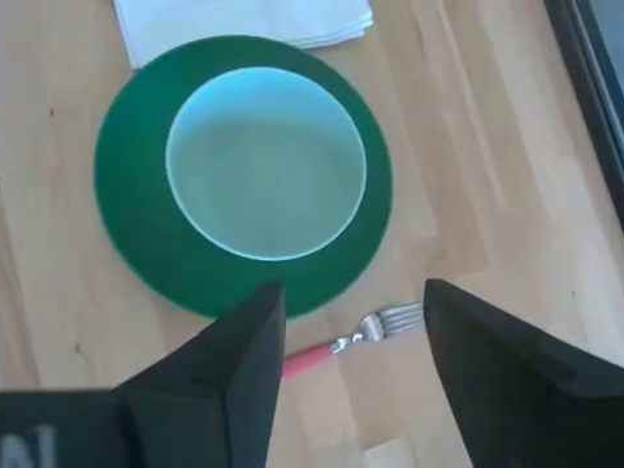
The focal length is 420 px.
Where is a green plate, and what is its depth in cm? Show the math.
Position in the image: (206, 278)
Edge pixels: (95, 176), (390, 176)
Apparent size = 390 - 95 = 295 px
True size ≈ 25.1 cm
Distance = focal length × true size / apparent size = 420 × 25.1 / 295 = 35.7 cm
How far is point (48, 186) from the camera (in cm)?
34.9
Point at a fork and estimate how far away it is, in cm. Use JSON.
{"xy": [388, 323], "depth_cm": 40.4}
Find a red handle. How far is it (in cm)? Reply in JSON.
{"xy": [307, 358], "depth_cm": 37.8}
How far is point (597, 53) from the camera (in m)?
0.518
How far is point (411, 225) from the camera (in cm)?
43.0
